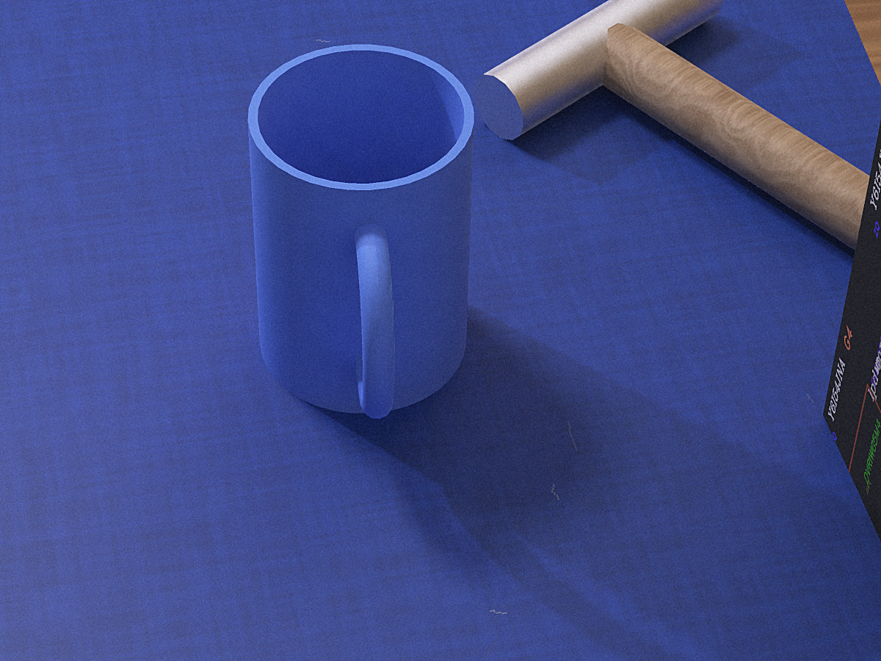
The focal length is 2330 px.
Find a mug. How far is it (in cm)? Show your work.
Position in the image: (362, 225)
Opposite edges: (254, 231), (469, 231)
Size in pixels = 469 - 254 = 215 px
Physical size ≈ 6.9 cm
Distance from the camera = focal length · physical size / size in pixels = 2330 · 6.9 / 215 = 74.8 cm
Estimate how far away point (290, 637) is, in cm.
70.6
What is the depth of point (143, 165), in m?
0.857
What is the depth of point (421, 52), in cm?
90.6
